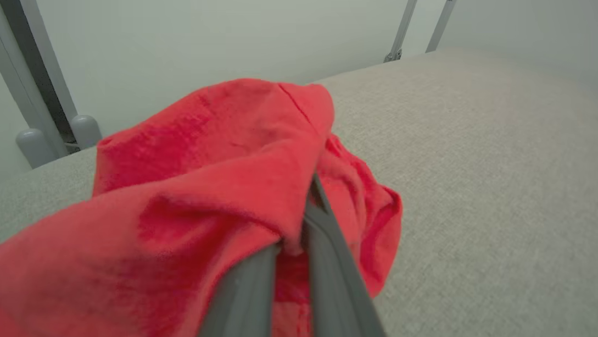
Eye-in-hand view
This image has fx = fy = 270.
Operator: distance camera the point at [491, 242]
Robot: 20.1 centimetres
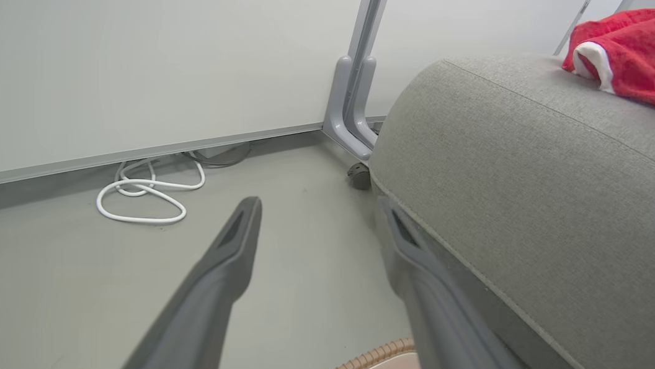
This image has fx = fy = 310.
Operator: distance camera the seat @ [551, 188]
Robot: 31.0 centimetres
